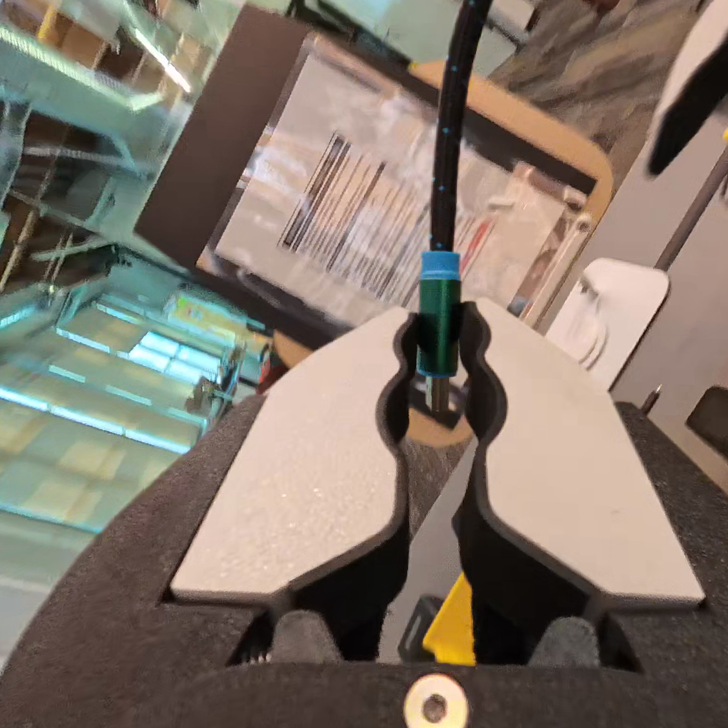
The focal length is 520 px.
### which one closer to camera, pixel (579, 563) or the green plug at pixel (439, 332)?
pixel (579, 563)

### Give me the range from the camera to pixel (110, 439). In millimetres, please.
5414 mm

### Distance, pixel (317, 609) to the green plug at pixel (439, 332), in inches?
3.0 in

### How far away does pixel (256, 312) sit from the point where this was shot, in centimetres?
54.7 cm

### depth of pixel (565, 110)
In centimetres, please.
261.3 cm

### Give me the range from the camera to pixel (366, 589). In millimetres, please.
73 mm

